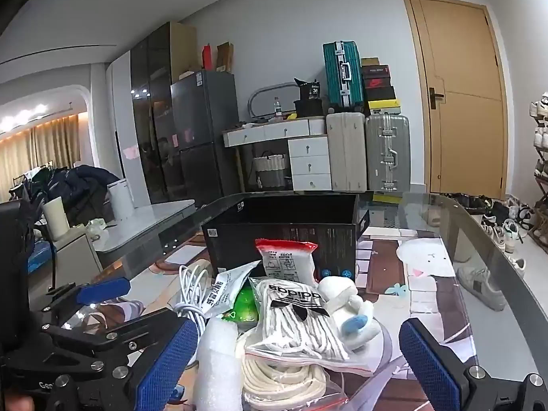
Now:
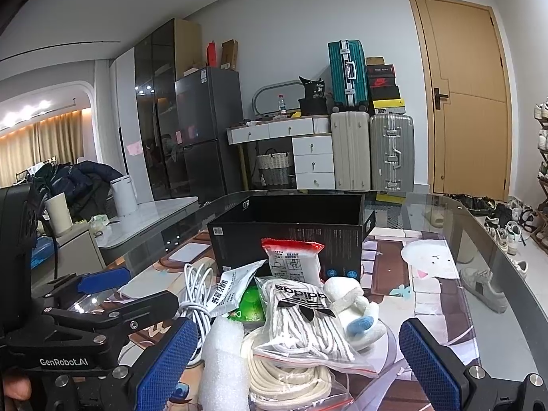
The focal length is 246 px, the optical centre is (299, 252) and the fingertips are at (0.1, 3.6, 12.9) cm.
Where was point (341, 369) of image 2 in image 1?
[335, 368]
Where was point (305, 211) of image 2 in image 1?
[299, 211]
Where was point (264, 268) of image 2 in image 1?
[258, 268]
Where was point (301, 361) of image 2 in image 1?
[294, 360]
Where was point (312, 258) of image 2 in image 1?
[306, 257]
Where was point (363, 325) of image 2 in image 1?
[357, 324]
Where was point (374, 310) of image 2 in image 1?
[369, 309]
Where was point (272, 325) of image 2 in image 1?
[265, 325]
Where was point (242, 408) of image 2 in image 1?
[236, 407]
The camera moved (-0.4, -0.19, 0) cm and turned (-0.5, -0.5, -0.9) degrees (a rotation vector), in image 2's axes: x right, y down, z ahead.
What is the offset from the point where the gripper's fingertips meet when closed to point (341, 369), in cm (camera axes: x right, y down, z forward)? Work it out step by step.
In image 1: (335, 368)
Lens distortion: too large to triangulate
Estimated depth ≈ 14.2 cm
Right of the camera ≈ 2.7 cm
Down from the camera ≈ 7.5 cm
From the fingertips = (right, down, depth) - fingertips = (2.7, 7.5, 14.2) - (0.1, 3.6, 12.9) = (2.6, 3.9, 1.3) cm
Is that point where the fingertips would close? no
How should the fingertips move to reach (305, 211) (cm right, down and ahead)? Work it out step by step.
In image 1: (299, 211)
Lens distortion: small
Corrected for the turn = (299, 211) rotated by (0.5, 0.5, 0.9) degrees = (302, 209)
Shift in x = 302 - 305 = -3 px, too small to triangulate
Estimated depth ≈ 34.7 cm
Right of the camera = (x - centre x) · depth / focal length = (305 - 299) · 34.7 / 246 = 0.8 cm
Down from the camera = (y - centre y) · depth / focal length = (211 - 252) · 34.7 / 246 = -5.8 cm
From the fingertips = (right, down, depth) - fingertips = (0.8, -5.8, 34.7) - (0.1, 3.6, 12.9) = (0.7, -9.4, 21.8) cm
Is that point where the fingertips would close? no
